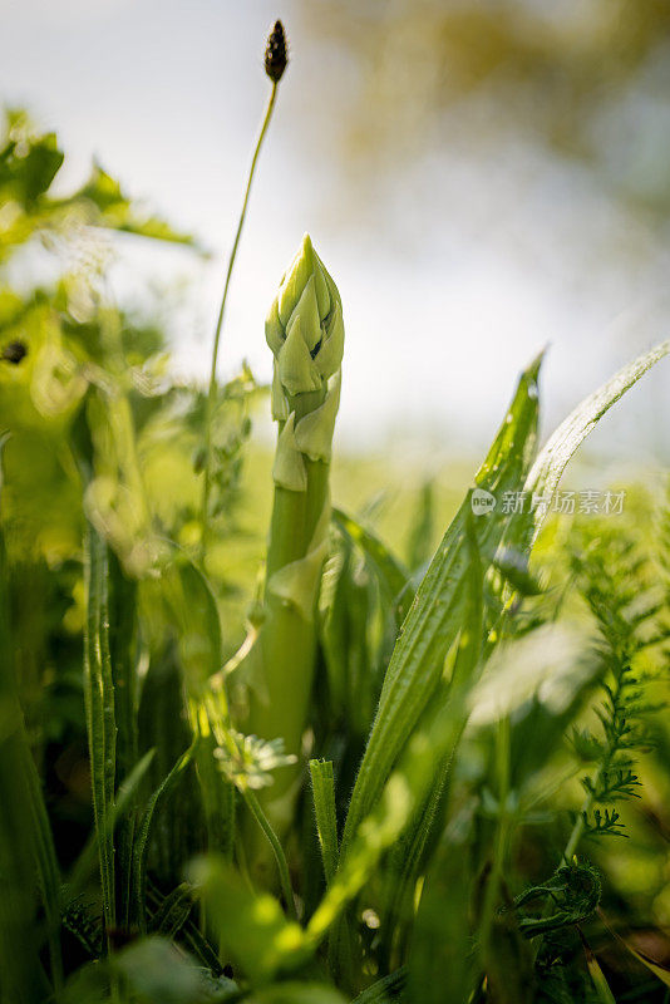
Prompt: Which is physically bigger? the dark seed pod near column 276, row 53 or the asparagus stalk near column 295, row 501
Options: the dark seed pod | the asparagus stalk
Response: the asparagus stalk

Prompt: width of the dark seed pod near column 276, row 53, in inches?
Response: 0.2 inches

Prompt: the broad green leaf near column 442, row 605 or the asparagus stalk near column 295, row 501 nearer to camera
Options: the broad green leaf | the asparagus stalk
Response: the broad green leaf

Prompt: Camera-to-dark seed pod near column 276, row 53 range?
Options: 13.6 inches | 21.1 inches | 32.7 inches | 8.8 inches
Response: 8.8 inches

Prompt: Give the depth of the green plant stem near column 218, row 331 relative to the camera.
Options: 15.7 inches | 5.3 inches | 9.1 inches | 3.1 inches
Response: 9.1 inches

